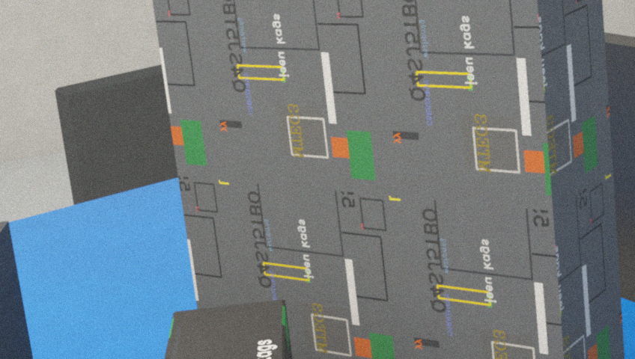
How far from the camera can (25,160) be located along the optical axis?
4.068 metres

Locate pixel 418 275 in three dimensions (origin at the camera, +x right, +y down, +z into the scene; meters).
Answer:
(0.042, 0.040, 0.631)

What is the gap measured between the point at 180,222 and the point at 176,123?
1.532 ft

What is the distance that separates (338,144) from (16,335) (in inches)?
6.01

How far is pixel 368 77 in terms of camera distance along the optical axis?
61.6cm

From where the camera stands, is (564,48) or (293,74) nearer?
(564,48)

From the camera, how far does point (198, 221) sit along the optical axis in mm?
695

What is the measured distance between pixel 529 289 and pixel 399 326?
68 millimetres

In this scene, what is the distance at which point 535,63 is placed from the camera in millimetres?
570

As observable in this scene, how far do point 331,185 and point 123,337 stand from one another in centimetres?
32.8

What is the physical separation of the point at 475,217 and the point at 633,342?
266mm

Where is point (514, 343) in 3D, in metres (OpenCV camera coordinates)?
(0.079, 0.066, 0.613)

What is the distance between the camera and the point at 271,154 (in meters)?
0.658

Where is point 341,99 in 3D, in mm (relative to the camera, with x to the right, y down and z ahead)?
(10, -33, 627)

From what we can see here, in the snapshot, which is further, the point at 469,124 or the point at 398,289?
the point at 398,289

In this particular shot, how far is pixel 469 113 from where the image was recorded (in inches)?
23.36

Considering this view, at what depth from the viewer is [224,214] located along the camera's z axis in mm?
684

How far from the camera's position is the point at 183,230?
3.695 ft

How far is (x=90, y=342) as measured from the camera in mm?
931

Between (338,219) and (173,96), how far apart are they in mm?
97
